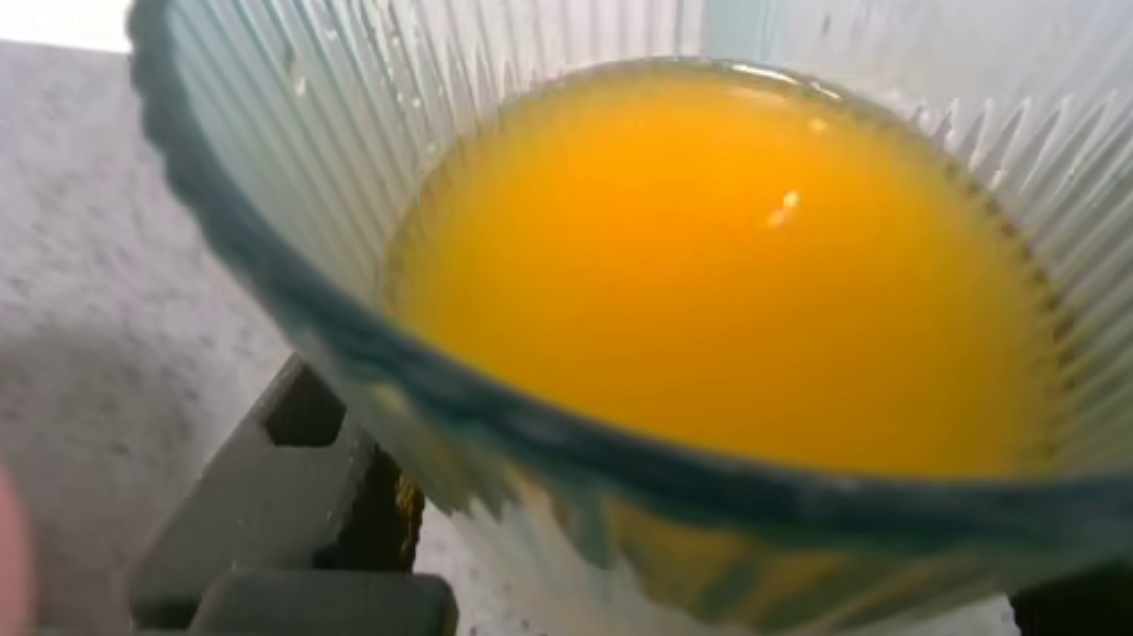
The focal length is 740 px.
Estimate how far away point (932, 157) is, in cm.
14.6
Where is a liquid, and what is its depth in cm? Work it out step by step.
Pixel: (700, 253)
Edge pixels: (422, 196), (1053, 331)
Size in pixels = √((1053 - 422)² + (331 - 196)²) = 645 px
Actual size ≈ 11.1 cm
Depth = focal length · actual size / size in pixels = 740 · 11.1 / 645 = 12.7 cm
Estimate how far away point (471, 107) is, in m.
0.14
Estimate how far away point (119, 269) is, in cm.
24.9
